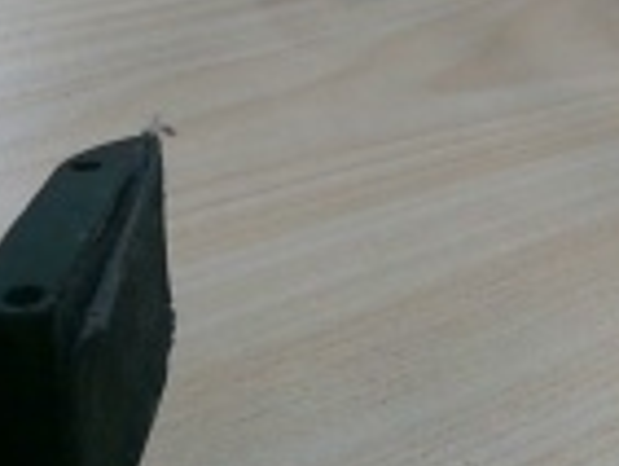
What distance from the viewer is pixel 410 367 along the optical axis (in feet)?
0.535

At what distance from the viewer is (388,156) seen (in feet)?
0.671

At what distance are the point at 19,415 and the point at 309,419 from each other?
86mm

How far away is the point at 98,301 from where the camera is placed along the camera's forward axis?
7.7cm

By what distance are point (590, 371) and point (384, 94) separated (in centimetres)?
8.5

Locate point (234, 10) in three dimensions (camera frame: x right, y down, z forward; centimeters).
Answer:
(-1.9, -5.8, 24.4)

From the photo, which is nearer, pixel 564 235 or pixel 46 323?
pixel 46 323

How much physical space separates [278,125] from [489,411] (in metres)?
0.082

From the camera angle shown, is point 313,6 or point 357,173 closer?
point 357,173

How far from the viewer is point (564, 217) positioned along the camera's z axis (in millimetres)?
193

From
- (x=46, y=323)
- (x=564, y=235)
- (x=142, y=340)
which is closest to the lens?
(x=46, y=323)

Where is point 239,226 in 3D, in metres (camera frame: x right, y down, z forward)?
(-0.013, -0.002, 0.185)

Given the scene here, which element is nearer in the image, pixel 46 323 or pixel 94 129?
pixel 46 323

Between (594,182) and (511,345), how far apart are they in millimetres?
53

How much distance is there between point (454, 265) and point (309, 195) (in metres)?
0.033

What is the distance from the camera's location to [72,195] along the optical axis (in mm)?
87

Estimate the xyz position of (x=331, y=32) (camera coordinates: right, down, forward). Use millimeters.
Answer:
(6, -51, 240)

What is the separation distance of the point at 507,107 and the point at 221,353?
0.320 ft

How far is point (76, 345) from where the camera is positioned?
0.072 metres

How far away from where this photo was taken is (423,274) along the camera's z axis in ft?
0.586

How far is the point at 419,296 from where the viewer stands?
0.175 m

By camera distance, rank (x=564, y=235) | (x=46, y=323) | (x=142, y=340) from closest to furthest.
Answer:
(x=46, y=323), (x=142, y=340), (x=564, y=235)

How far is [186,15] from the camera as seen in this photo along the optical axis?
0.790 ft
